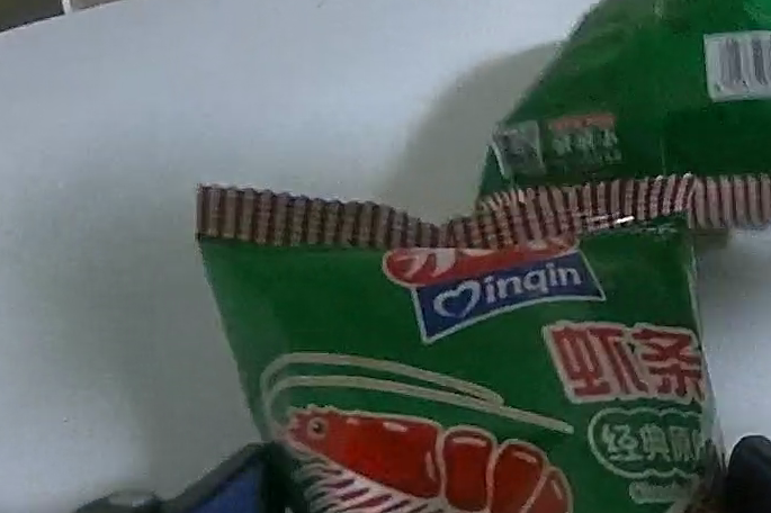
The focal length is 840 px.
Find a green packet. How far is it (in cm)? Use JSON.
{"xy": [693, 82], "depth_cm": 19.9}
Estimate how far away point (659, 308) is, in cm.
12.8
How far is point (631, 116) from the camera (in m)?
0.206
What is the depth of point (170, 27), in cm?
31.6
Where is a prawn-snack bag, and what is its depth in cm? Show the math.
Pixel: (481, 413)
Opposite edges: (282, 463), (708, 394)
Size in the image = √((708 − 282)² + (463 − 394)²) = 432 px
True size ≈ 6.4 cm
Depth = focal length × true size / size in the image = 840 × 6.4 / 432 = 12.4 cm
